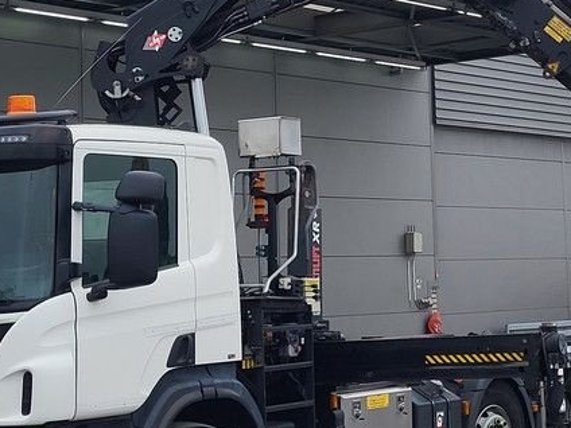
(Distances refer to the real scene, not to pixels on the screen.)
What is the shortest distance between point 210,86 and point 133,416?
1259 cm

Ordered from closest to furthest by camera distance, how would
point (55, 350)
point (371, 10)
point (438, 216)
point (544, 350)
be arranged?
point (55, 350) → point (544, 350) → point (371, 10) → point (438, 216)

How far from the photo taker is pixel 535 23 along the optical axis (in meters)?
10.6

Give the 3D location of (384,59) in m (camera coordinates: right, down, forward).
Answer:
(1.67, -2.61, 23.47)

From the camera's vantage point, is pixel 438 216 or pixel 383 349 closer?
pixel 383 349

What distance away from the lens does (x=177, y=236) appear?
28.4 feet

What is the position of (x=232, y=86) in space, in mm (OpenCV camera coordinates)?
(-796, -1909, 20935)

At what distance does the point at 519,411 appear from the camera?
1216 centimetres

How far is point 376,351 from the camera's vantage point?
10704 mm

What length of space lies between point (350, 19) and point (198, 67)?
11959 mm

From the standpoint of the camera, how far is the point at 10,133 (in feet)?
26.4

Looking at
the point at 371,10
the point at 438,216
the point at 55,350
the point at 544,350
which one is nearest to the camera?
the point at 55,350

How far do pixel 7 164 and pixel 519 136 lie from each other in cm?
2047

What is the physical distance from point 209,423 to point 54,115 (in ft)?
7.24

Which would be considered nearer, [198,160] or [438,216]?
[198,160]

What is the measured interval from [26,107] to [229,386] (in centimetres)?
214

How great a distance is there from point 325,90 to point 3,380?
15432mm

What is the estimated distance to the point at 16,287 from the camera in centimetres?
781

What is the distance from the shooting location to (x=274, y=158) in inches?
428

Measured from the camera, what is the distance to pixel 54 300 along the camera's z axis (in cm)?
780

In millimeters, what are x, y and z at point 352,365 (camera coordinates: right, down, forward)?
(506, 1141, 10590)

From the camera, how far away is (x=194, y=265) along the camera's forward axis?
344 inches

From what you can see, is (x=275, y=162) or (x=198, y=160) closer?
(x=198, y=160)
